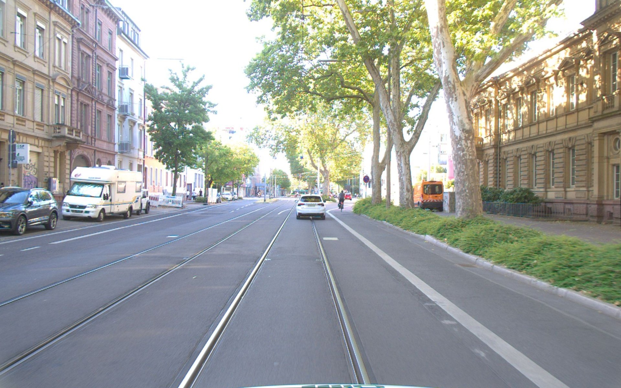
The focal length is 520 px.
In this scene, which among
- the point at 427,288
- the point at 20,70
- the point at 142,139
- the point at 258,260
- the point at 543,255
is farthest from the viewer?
the point at 142,139

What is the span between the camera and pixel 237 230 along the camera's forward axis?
2061cm

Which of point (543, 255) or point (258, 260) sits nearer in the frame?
point (543, 255)

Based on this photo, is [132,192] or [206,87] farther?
[206,87]

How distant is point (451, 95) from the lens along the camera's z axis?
1732 cm

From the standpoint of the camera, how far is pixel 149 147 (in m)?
59.2

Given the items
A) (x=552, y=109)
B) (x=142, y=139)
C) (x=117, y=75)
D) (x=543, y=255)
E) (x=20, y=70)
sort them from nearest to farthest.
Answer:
(x=543, y=255)
(x=20, y=70)
(x=552, y=109)
(x=117, y=75)
(x=142, y=139)

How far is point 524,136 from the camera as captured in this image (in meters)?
37.6

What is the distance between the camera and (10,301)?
7.12 m

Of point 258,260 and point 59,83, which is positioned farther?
point 59,83

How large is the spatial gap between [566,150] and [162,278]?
29.3 m

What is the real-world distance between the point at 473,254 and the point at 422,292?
5.24 metres

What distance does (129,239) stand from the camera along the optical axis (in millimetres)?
16911

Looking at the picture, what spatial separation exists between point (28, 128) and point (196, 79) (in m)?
21.1

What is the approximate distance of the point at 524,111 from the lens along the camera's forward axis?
37.8m

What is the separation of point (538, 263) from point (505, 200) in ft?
77.7

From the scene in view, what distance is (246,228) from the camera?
2150cm

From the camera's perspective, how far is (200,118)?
50179 millimetres

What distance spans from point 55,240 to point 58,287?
9.86m

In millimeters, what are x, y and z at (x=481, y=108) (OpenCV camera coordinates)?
(14377, -6824, 45302)

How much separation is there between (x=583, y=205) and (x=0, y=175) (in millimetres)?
32992

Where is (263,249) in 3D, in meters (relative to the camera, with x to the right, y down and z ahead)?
(-1.39, 1.48, 13.92)

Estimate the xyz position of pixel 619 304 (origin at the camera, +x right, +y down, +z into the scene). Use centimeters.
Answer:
(416, 147, 714)
